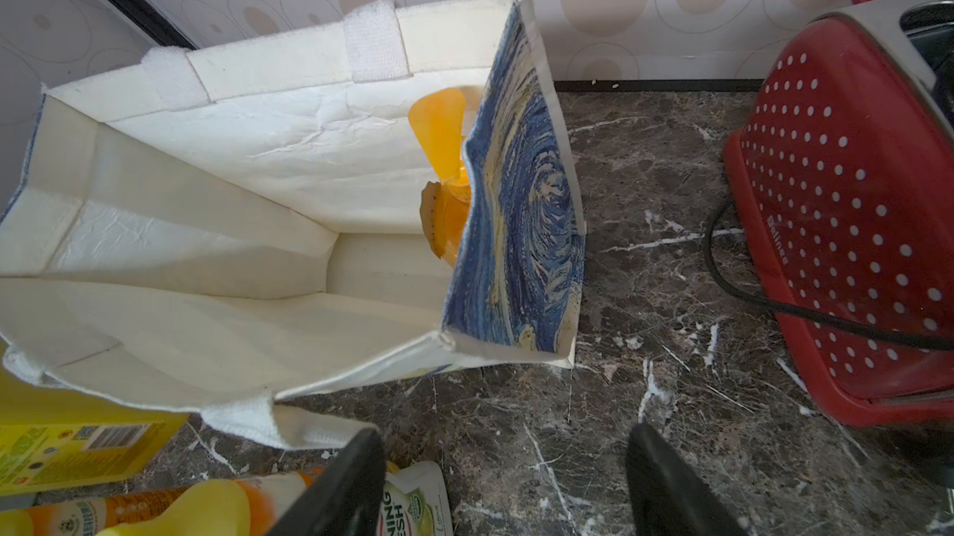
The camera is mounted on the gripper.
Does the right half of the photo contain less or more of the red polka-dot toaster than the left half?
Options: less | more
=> more
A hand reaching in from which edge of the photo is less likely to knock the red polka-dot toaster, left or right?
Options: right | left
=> left
